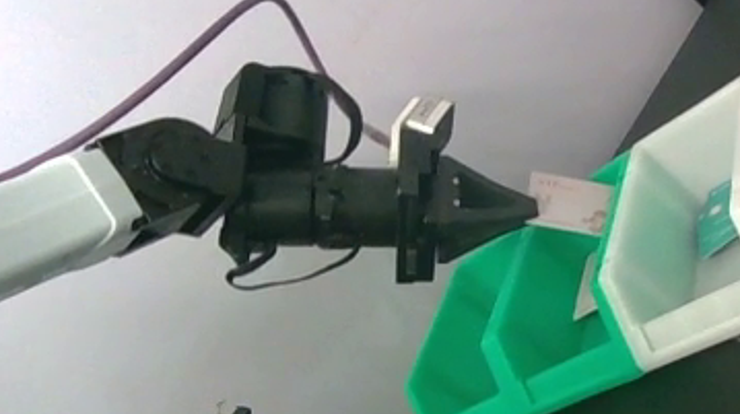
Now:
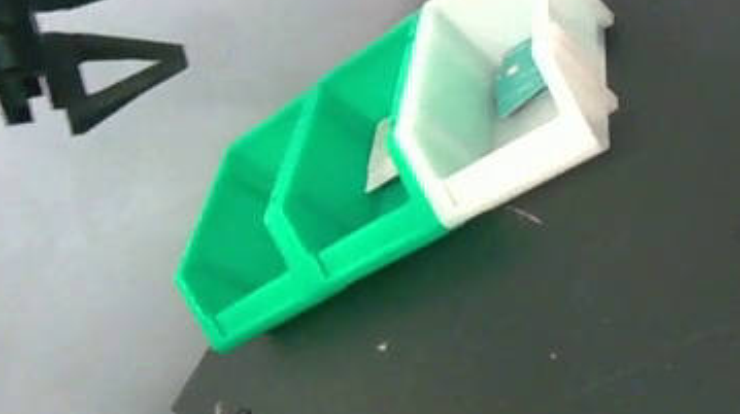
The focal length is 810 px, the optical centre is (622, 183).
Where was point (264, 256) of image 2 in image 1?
[484, 369]
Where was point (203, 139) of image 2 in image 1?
hidden
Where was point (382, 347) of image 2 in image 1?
out of view
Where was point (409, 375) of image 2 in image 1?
out of view
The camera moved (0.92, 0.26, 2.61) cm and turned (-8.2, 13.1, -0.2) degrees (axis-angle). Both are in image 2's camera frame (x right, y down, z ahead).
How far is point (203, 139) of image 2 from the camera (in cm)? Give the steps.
Match in image 1: hidden, so can't triangulate
Depth ≈ 72.5 cm
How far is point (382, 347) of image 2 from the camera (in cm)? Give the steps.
Match in image 1: out of view, so can't triangulate
Depth ≈ 52.8 cm
